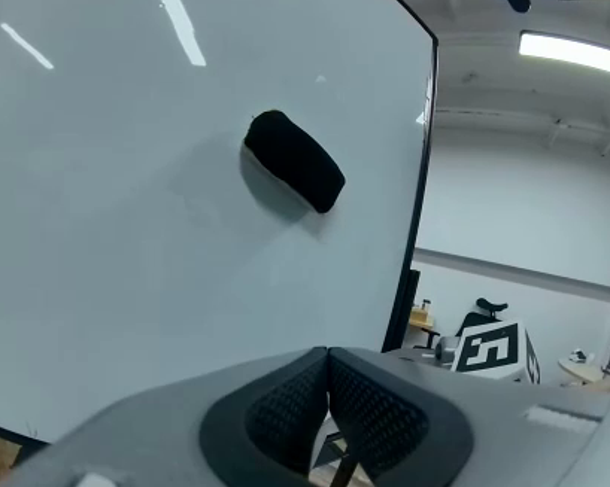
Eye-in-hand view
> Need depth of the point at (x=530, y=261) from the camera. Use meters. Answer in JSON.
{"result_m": 1.752}
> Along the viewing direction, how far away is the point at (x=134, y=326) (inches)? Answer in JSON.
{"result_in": 7.5}
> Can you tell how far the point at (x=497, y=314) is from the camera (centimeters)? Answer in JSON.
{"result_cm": 189.4}
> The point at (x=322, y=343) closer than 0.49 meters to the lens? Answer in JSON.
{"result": true}
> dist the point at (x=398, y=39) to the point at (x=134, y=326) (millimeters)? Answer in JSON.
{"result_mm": 614}
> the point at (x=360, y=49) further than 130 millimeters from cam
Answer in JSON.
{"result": true}
